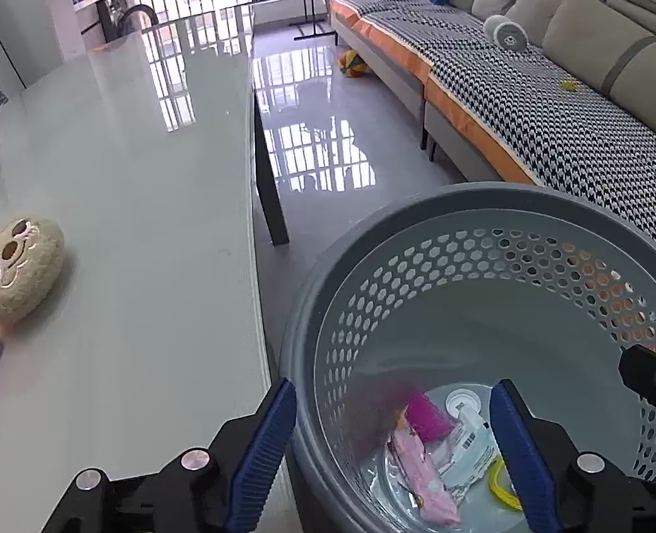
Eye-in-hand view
Can you tell how far the bin @ (541, 328) is from the camera, in centimetres? Use a full sentence.
=> The camera is separated from the bin @ (541, 328) by 29.8 cm.
Depth estimate for the long sofa @ (614, 117), please. Give it in centimetres. Use a full sentence.
=> The scene depth at the long sofa @ (614, 117) is 82.8 cm.
Which one is farther, camera-wise: the glossy grey bench @ (141, 167) or point (72, 347)? Use a full sentence.
=> Depth comparison of the glossy grey bench @ (141, 167) and point (72, 347): the farther is the glossy grey bench @ (141, 167).
Determine the distance from the glossy grey bench @ (141, 167) to the long sofa @ (614, 117). Give it in centimetres. Use a full sentence.
=> From the glossy grey bench @ (141, 167) to the long sofa @ (614, 117) it is 115.6 cm.
If I'm looking through this camera, how far away is point (545, 131), in centimetres? Use a full sentence.
=> The camera sees point (545, 131) at a depth of 75.1 cm.
